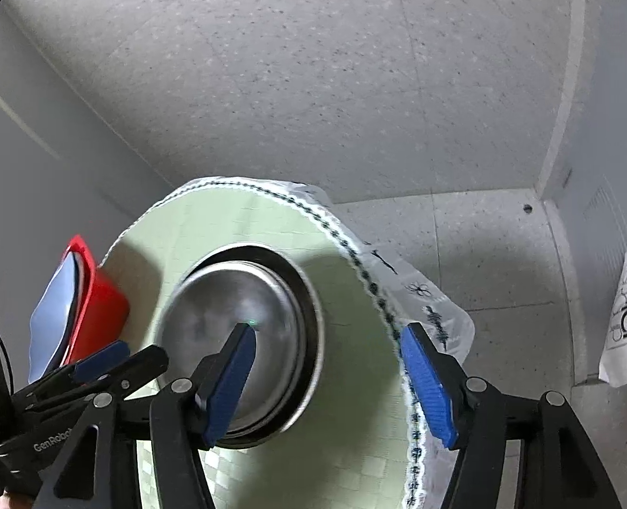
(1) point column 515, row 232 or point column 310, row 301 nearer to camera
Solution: point column 310, row 301
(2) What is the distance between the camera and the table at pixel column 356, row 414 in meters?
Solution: 0.185
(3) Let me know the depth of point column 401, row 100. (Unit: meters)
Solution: 0.871
